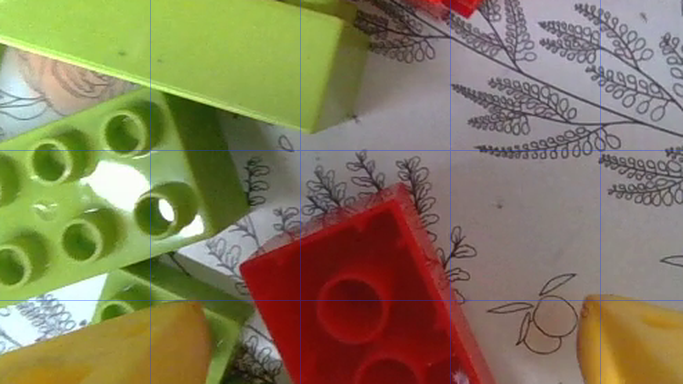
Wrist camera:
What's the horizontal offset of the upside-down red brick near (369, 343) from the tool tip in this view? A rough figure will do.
4 millimetres left
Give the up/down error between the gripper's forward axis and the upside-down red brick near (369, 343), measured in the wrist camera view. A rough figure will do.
9 millimetres down
